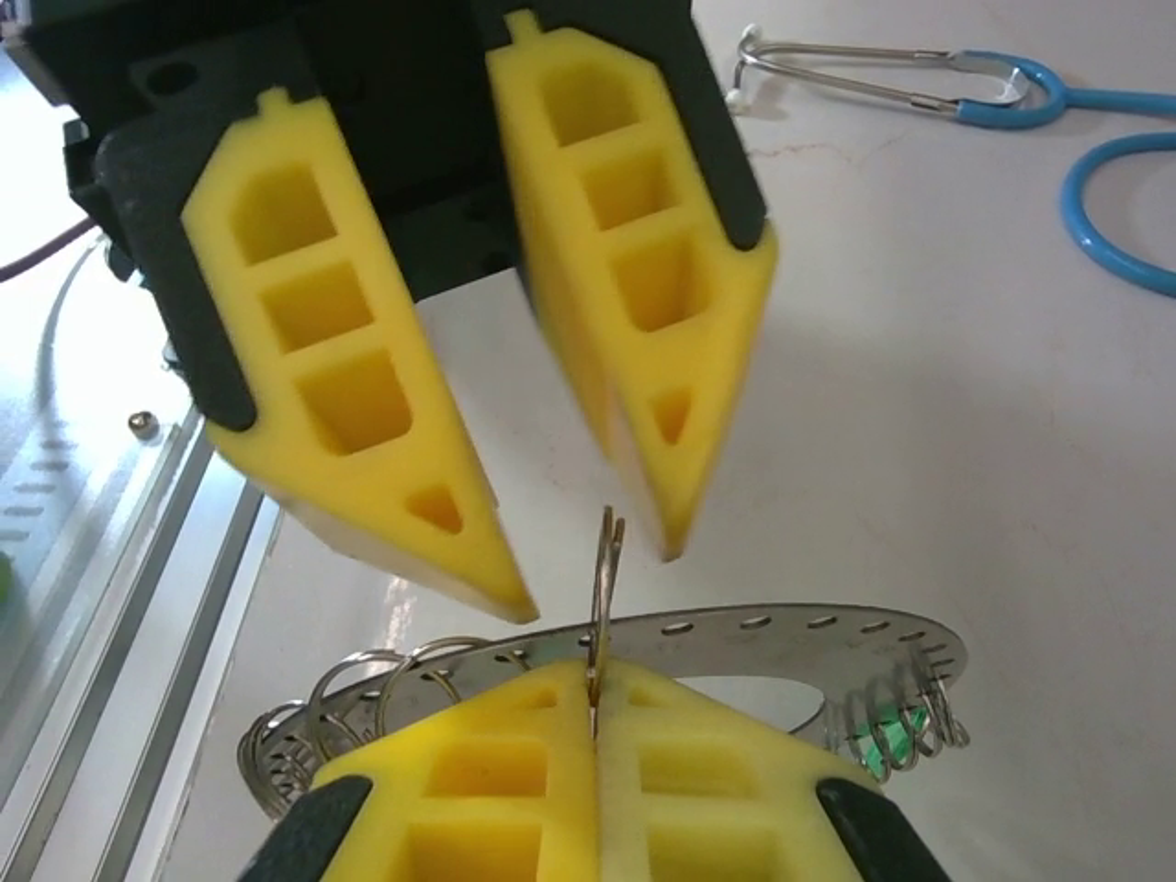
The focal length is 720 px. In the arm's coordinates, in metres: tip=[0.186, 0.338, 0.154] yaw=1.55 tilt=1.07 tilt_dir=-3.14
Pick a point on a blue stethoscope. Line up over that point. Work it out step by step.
Blue stethoscope: at (1006, 111)
Spot straight below the gripper: (616, 832)
Gap right in the picture ~ 0.212 m
Gap up in the picture ~ 0.334 m
Picture right, in the arm's axes = (cos(yaw), sin(yaw)) = (cos(1.55), sin(1.55)) = (0.021, 1.000)
Picture up, in the arm's axes = (-sin(yaw), cos(yaw)) = (-1.000, 0.021)
Move = gap right * picture right + gap up * picture up = 0.212 * (0.021, 1.000) + 0.334 * (-1.000, 0.021) = (-0.330, 0.219) m
Target = tip + move = (0.186, 0.338) + (-0.330, 0.219) = (-0.144, 0.557) m
Length of the move = sqrt((-0.330)**2 + 0.219**2) = 0.396 m
Already lined up (within 0.02 m)? 0.396 >= 0.02, so no
